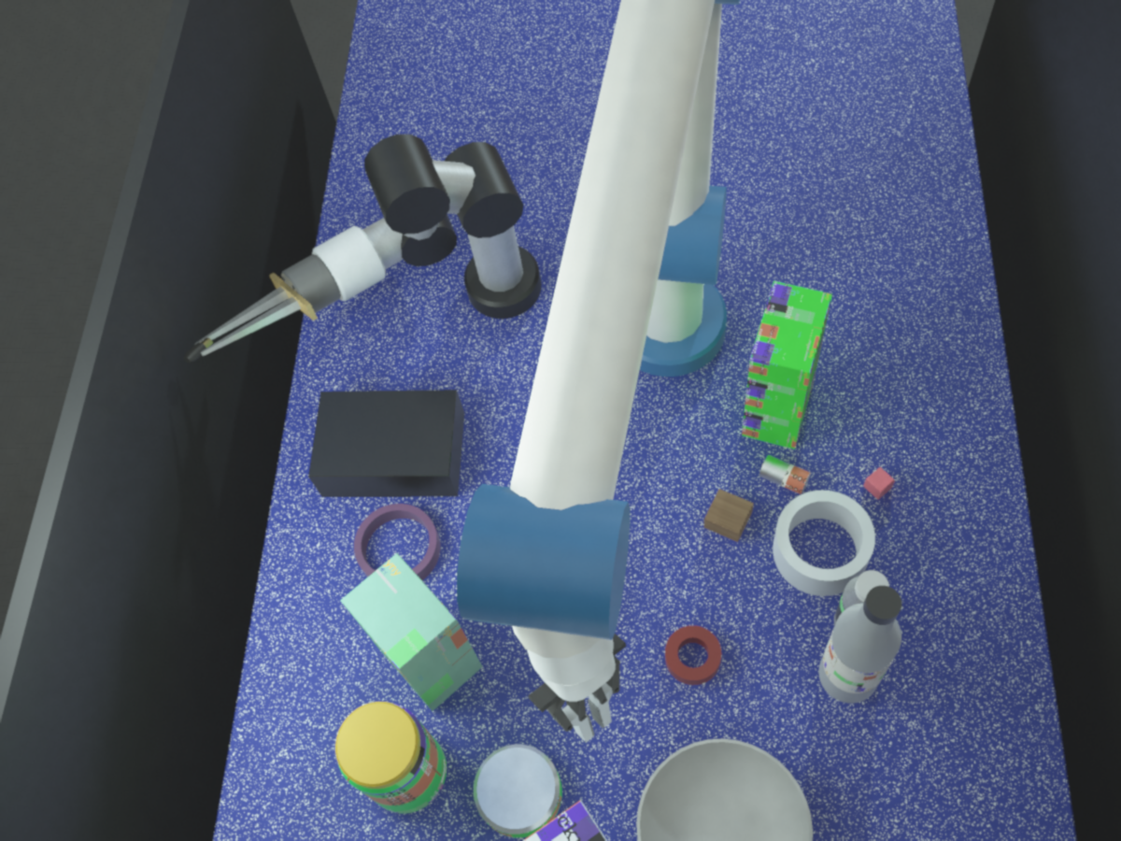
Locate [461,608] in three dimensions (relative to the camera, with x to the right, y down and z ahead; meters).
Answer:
(-0.072, 0.138, 0.856)

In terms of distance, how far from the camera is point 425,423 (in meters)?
1.309

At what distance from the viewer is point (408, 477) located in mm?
1284

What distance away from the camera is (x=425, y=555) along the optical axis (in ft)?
4.179

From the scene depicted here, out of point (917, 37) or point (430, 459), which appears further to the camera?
point (917, 37)

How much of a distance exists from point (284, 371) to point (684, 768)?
2.854 ft

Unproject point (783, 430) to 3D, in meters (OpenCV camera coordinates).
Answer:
(0.245, 0.011, 1.287)

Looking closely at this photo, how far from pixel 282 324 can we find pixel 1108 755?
46.89 inches

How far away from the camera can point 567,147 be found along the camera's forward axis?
1.546 meters

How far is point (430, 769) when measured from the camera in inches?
43.82

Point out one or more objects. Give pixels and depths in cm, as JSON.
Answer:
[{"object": "block", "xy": [879, 483], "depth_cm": 126.7}]

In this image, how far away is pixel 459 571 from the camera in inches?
33.01

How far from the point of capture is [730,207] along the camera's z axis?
1.478 metres

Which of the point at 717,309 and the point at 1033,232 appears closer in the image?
the point at 717,309

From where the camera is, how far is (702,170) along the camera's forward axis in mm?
1152

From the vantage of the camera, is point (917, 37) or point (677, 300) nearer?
point (677, 300)

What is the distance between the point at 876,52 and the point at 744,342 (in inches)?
19.24

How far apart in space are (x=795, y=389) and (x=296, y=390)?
0.598 m
